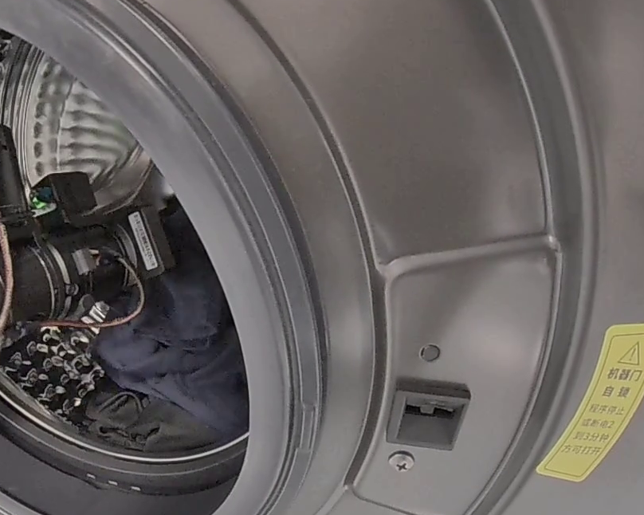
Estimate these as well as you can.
**Question:** Is the camera closer to pixel 80,36 than to pixel 503,399? (yes/no)
**Answer:** Yes

**Question:** From where the camera is, is pixel 519,496 the more distant one compared to pixel 571,304? (yes/no)
**Answer:** Yes

**Question:** Give me the range from the camera to pixel 273,461.
**Answer:** The depth is 13.3 cm.

**Question:** What is the Euclidean distance between pixel 80,36 and pixel 519,496?
**Answer:** About 18.6 cm, straight-line.

**Question:** How far is it from pixel 491,513 over to pixel 503,399?
**Answer:** roughly 4.8 cm

**Question:** how far is it pixel 471,320 to pixel 571,304
**Answer:** That's roughly 2.6 cm.

